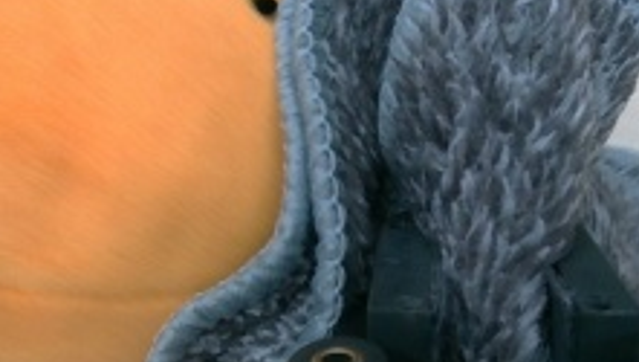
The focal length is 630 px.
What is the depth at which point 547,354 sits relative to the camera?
7.5cm

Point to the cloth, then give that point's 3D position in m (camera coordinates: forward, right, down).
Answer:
[492,62], at (0.077, 0.022, -0.015)

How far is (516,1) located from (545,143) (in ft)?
0.059

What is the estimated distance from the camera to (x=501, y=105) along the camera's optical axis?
3.04 inches

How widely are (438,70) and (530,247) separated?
2.5 centimetres

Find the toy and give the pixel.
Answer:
(30, 134)

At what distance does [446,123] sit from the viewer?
0.261 feet

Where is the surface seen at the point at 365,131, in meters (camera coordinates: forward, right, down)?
(0.091, 0.007, -0.007)

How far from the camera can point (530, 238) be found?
0.077 m

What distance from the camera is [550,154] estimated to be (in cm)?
7.6

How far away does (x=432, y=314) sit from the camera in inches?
2.84

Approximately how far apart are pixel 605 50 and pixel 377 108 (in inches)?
1.36

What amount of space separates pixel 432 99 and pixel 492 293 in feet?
0.085

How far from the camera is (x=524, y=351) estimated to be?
7.4 cm

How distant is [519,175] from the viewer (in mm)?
77

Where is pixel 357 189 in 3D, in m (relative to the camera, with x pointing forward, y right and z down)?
(0.090, 0.006, 0.001)
